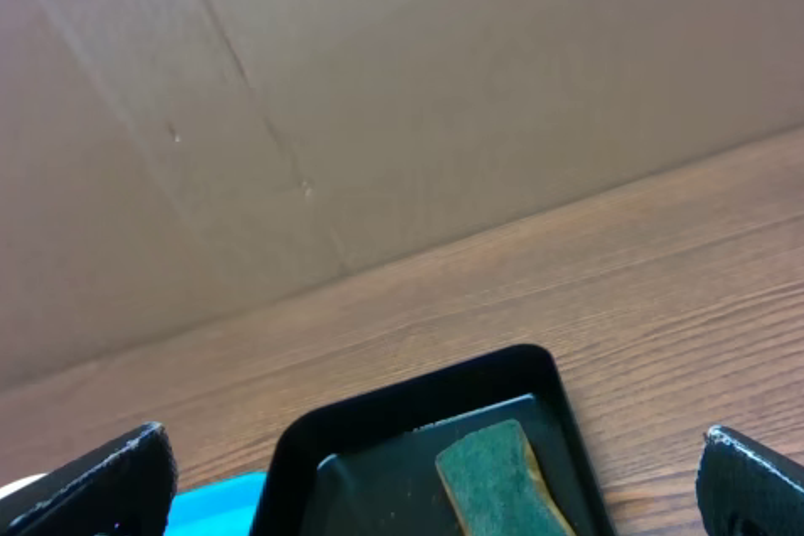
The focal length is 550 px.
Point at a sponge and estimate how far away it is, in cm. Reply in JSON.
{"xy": [514, 526], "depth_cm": 25.2}
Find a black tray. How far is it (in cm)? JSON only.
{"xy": [354, 503], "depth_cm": 33.9}
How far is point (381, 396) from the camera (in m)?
0.365
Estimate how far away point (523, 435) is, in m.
0.308
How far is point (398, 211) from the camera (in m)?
0.623
